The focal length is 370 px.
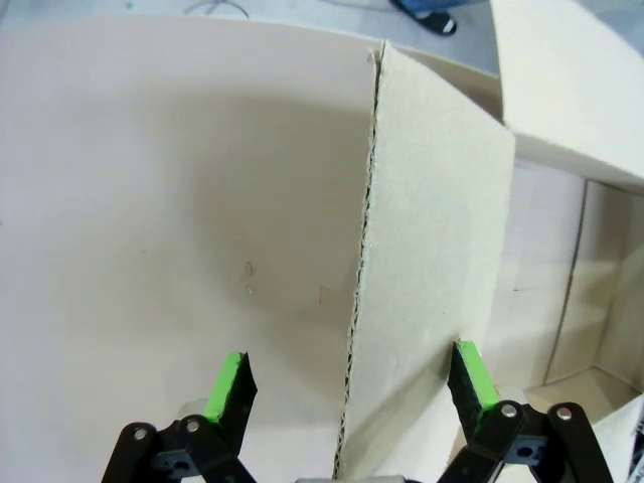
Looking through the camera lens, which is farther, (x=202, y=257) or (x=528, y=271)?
(x=528, y=271)

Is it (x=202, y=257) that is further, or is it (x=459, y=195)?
(x=202, y=257)

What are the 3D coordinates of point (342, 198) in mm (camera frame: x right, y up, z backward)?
(14, 33, -251)

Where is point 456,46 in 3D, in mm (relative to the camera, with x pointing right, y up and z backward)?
(489, 729, -1131)

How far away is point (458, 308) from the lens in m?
0.140

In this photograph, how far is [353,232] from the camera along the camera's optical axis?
10.17 inches

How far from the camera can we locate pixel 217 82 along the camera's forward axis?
0.698 ft

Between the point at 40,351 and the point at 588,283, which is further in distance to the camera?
the point at 588,283

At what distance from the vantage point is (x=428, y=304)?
12.7cm

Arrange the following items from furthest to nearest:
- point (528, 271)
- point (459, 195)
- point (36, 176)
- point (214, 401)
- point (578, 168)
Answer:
point (528, 271) > point (578, 168) > point (36, 176) > point (459, 195) > point (214, 401)

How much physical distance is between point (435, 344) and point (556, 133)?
14.8 cm

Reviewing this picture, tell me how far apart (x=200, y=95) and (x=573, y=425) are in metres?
0.250

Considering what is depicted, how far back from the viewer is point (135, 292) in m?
0.225

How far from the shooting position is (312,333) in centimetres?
26.6

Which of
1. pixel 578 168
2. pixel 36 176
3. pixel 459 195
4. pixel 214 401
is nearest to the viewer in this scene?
pixel 214 401

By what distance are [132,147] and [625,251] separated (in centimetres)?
55.0

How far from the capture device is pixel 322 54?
8.92 inches

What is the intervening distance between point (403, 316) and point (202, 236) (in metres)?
0.156

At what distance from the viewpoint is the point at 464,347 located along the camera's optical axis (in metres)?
0.133

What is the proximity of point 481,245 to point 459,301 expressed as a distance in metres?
0.026

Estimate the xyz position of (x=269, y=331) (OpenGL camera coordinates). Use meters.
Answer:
(-0.038, -0.061, -0.257)

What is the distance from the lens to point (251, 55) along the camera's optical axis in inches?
8.45

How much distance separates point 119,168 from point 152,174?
0.023m
